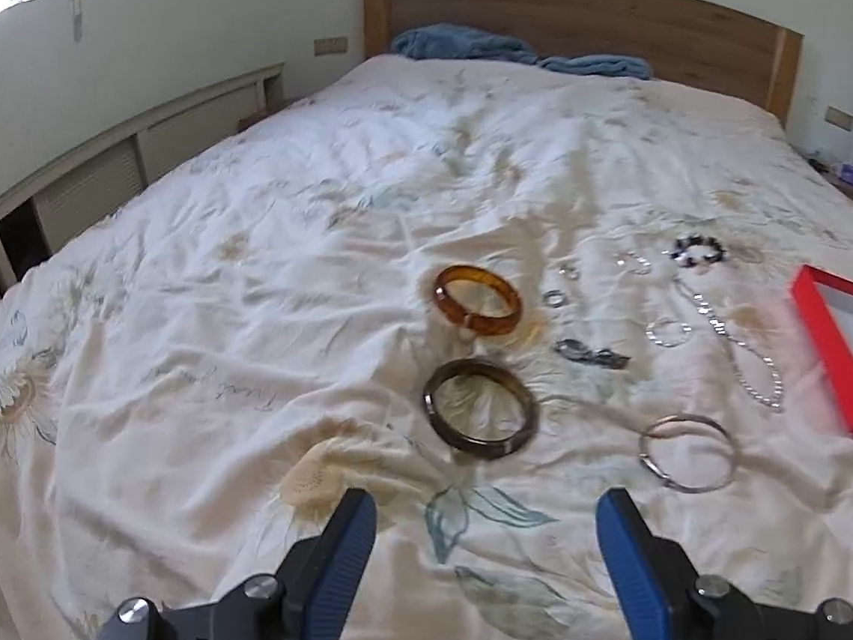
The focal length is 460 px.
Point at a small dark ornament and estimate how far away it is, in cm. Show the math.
Location: (592, 355)
Edge pixels: (555, 346), (627, 364)
Apparent size = sqrt((627 - 555)^2 + (364 - 346)^2) = 74 px
True size ≈ 5.9 cm
Distance from the camera = focal length * true size / apparent size = 460 * 5.9 / 74 = 36.7 cm
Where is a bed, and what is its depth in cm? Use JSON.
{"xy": [269, 291], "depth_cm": 37.6}
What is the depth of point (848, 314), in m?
0.418
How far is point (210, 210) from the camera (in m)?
0.545
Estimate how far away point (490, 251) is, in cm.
43.1
